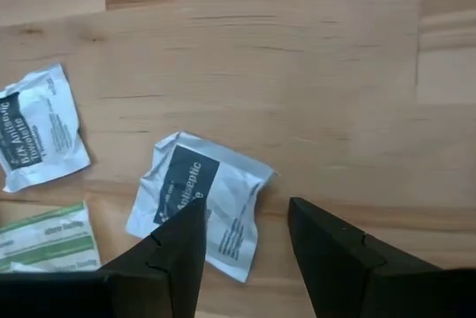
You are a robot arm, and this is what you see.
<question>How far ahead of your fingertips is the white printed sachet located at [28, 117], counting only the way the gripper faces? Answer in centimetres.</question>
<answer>Around 3.3 centimetres</answer>
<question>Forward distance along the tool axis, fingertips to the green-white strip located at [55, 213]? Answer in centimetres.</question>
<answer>Around 2.3 centimetres</answer>
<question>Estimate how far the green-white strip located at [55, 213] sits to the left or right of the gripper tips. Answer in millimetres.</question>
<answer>Left: 92 millimetres</answer>
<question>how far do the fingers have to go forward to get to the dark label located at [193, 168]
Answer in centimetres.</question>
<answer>Around 1.0 centimetres</answer>
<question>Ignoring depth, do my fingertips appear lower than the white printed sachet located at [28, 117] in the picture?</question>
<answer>Yes</answer>
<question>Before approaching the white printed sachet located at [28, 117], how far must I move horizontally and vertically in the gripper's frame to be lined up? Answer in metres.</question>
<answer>Left: 0.101 metres, up: 0.027 metres</answer>
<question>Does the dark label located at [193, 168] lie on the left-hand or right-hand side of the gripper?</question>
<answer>Left</answer>
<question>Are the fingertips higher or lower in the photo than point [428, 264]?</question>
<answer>Higher</answer>
